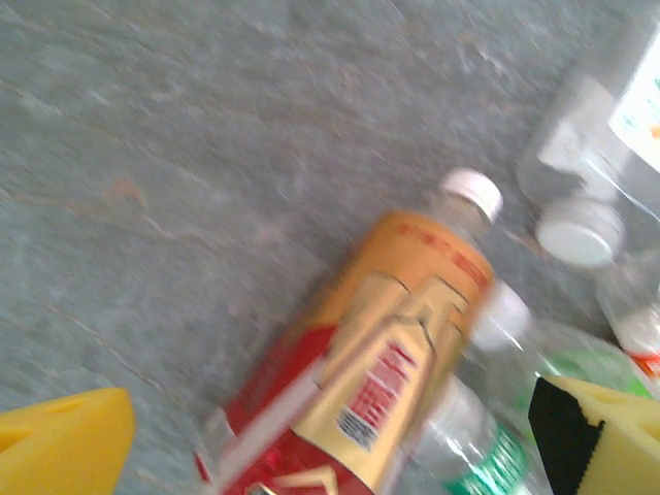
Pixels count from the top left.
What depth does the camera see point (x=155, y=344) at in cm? 19.0 centimetres.
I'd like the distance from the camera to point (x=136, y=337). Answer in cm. 18.9 centimetres.
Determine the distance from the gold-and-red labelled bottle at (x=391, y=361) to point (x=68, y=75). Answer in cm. 20.9 centimetres.
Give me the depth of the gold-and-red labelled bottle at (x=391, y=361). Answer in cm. 14.9 centimetres.
